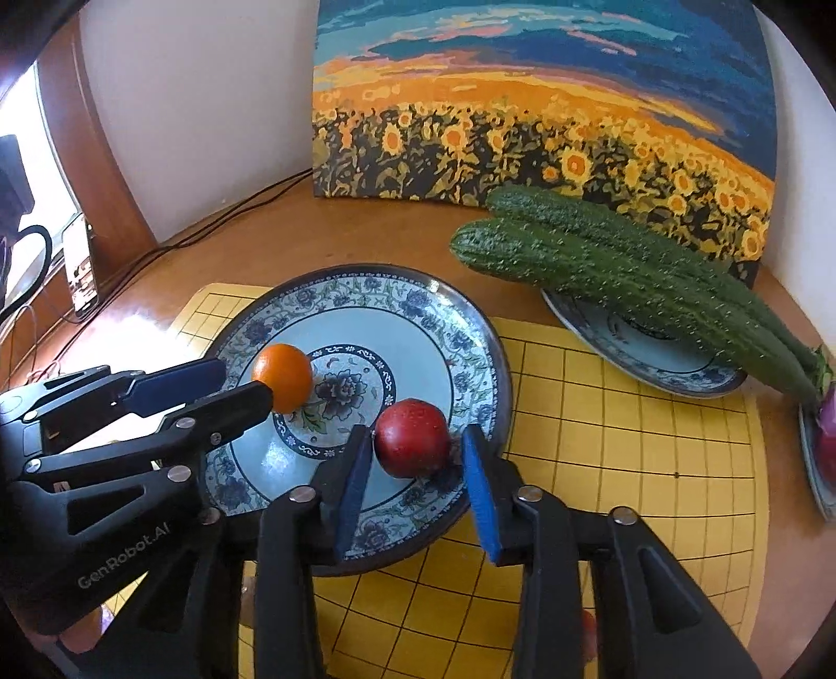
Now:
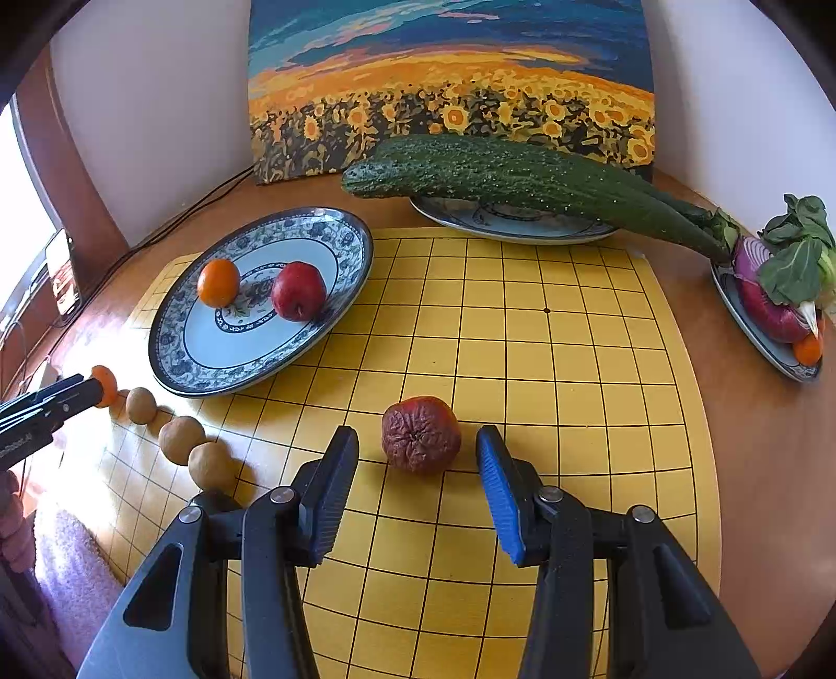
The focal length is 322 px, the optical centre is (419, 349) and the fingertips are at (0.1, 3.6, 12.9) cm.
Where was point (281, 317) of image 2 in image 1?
[386, 470]
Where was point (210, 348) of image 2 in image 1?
[272, 469]
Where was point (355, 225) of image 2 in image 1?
[473, 319]
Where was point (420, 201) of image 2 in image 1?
[556, 298]
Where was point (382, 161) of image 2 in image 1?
[519, 235]
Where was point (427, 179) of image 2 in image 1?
[579, 280]
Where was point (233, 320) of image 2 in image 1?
[302, 434]
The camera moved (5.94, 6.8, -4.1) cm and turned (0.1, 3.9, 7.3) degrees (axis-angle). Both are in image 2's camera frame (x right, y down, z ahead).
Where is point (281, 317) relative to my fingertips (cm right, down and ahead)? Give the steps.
Same point in image 1: (386, 470)
Lens distortion: small
Without the rotation = (386, 470) rotated by (-0.1, -3.9, -7.3) degrees = (380, 476)
Disparity in y = 476 - 317 = 159 px
Pixels from centre = 476 - 349 = 127 px
Depth = (focal length * move down - pixels from centre * move ahead) / disparity = (322 * 6.8 - 127 * (-4.1)) / 159 = (2189.6 - (-520.7)) / 159 = 2710.3 / 159 = 17.0 cm
Right of the camera ≈ -7.8 cm
Down from the camera ≈ -1.8 cm
Offset = (right, down, depth) - fingertips = (-7.8, -1.8, 17.0) - (0.1, 3.6, 12.9) = (-7.9, -5.4, 4.1) cm
Between the fingers? no
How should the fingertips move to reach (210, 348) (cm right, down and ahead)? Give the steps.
Same point in image 1: (272, 469)
Lens distortion: too large to triangulate
Depth ≈ 17.2 cm
Right of the camera ≈ -13.2 cm
Down from the camera ≈ -0.1 cm
Offset = (right, down, depth) - fingertips = (-13.2, -0.1, 17.2) - (0.1, 3.6, 12.9) = (-13.3, -3.7, 4.3) cm
Between the fingers? no
